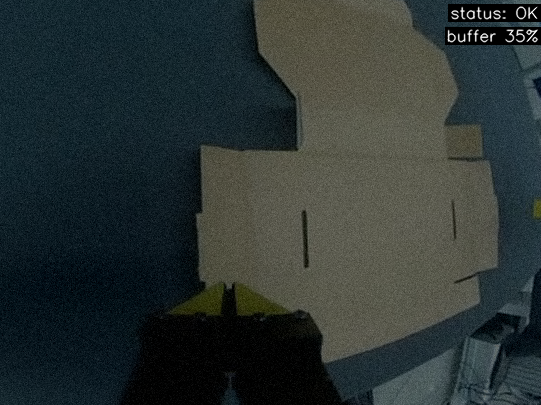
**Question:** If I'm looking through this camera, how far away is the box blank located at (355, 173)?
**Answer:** 24.8 cm

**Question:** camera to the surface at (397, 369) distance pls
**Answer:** 25.6 cm

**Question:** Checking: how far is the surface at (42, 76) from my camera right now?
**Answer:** 16.6 cm

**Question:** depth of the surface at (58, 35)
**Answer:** 17.1 cm

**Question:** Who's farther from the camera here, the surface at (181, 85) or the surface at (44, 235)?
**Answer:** The surface at (181, 85)

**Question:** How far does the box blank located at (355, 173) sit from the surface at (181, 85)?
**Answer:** 16.2 cm

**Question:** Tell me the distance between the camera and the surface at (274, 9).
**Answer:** 23.3 cm

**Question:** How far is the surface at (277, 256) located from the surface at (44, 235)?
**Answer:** 17.4 cm

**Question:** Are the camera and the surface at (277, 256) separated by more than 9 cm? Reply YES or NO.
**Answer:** YES

